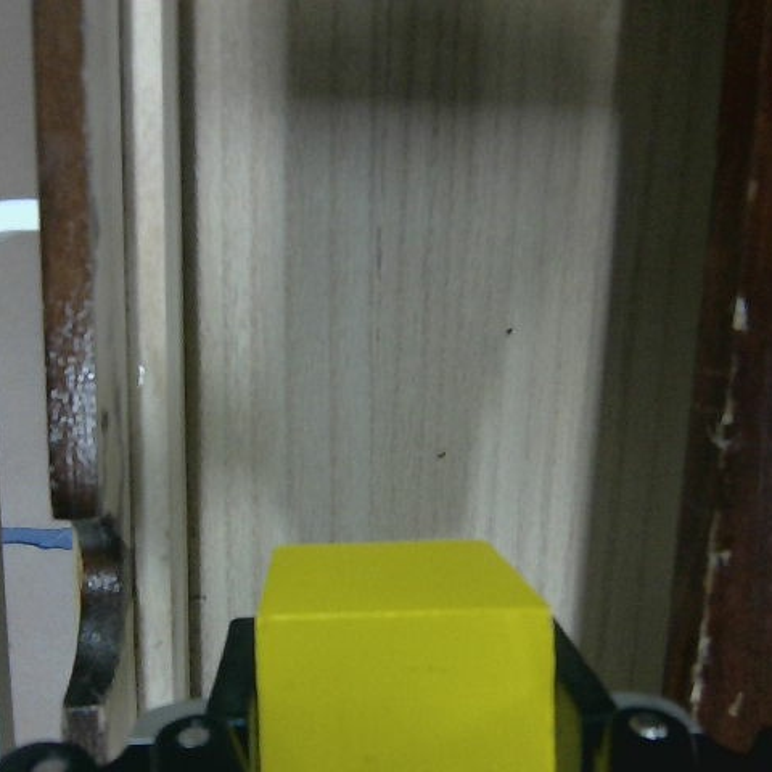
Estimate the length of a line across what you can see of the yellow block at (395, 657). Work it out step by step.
True size ≈ 5.0 cm
Endpoints: (256, 657), (552, 657)
Size in pixels = 552 - 256 = 296 px
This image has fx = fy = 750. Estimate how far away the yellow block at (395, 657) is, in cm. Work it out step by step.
Depth = focal length · true size / size in pixels = 750 · 5.0 / 296 = 12.7 cm
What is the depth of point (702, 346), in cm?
14.8
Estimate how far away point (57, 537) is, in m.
0.344
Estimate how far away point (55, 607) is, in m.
0.348
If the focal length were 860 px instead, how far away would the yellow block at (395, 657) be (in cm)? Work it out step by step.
Depth = focal length · true size / size in pixels = 860 · 5.0 / 296 = 14.5 cm
